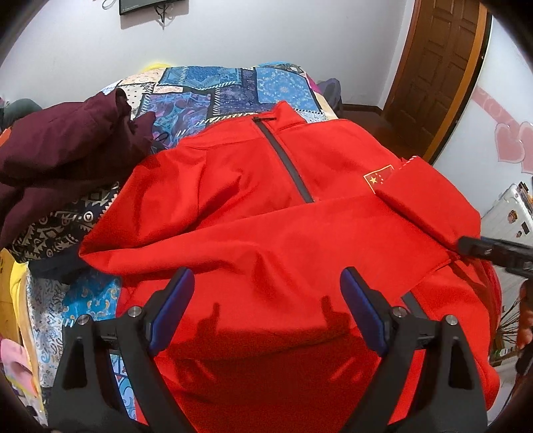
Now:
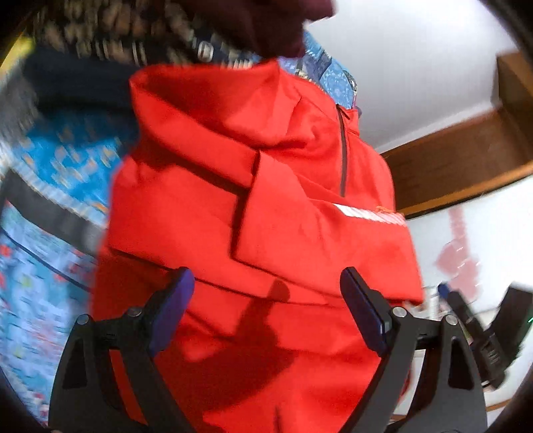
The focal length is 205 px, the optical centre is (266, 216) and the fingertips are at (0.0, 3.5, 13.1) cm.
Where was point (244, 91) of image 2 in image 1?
[128, 213]
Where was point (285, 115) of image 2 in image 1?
[192, 184]
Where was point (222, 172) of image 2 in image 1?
[167, 266]
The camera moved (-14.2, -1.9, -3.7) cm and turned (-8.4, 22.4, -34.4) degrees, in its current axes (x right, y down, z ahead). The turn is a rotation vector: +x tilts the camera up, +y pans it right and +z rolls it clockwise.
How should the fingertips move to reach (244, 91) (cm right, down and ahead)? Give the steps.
Match in image 1: (128, 213)
Lens distortion: too large to triangulate
Depth ≈ 14.2 cm
Right of the camera ≈ -1.8 cm
Down from the camera ≈ -10.1 cm
Offset = (right, down, depth) − fingertips = (-1.8, -10.1, 14.2) − (0.0, 3.5, 13.1) = (-1.8, -13.6, 1.1) cm
If I closed now, would that point be between the fingertips? no
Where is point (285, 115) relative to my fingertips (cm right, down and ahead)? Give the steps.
Match in image 1: (192, 184)
Lens distortion: small
Without the rotation = (192, 184) rotated by (8.4, -22.4, 34.4) degrees = (133, 66)
Shift in x = 133 − 285 = -152 px
Pixels from centre = 133 − 266 = -133 px
Depth = (focal length × move right − pixels from centre × move ahead) / shift = (205 × (-14.2) − (-133) × (-3.7)) / (-152) = (-2911 − 492.1) / (-152) = -3403.1 / (-152) = 22.4 cm
Right of the camera ≈ 2.3 cm
Down from the camera ≈ -12.2 cm
Offset = (right, down, depth) − fingertips = (2.3, -12.2, 22.4) − (0.0, 3.5, 13.1) = (2.3, -15.7, 9.3) cm
If I closed now, would that point be between the fingertips? no
